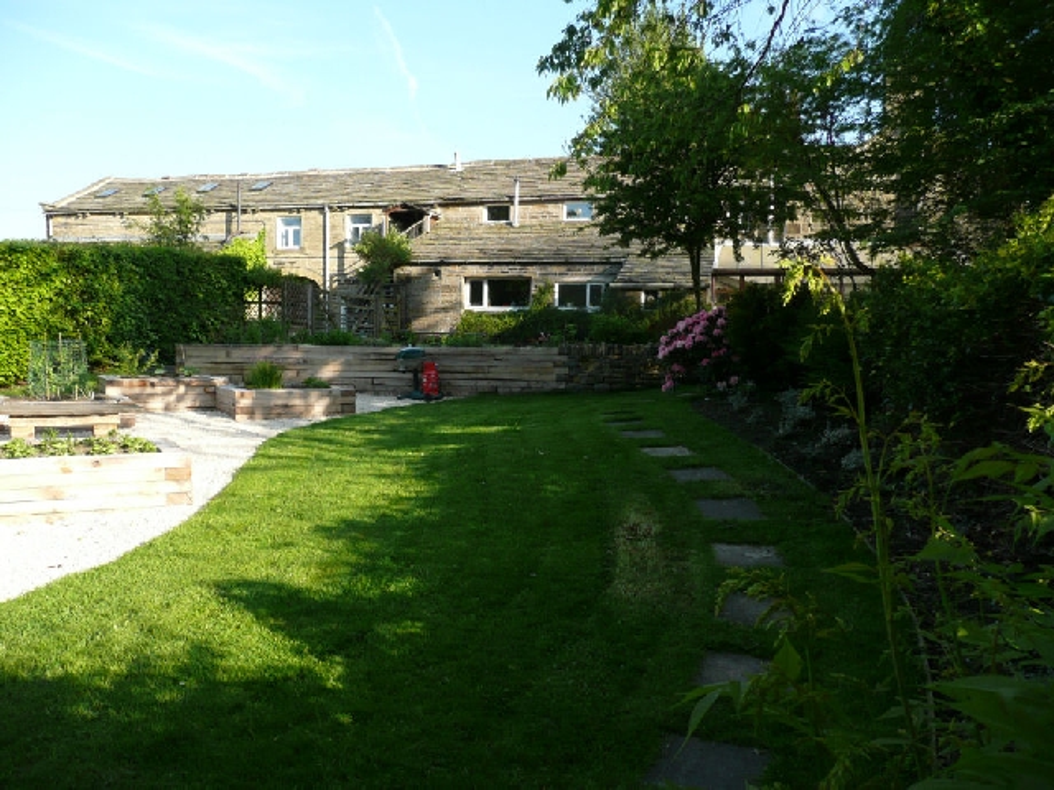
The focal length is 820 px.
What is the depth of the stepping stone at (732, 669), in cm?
382.0
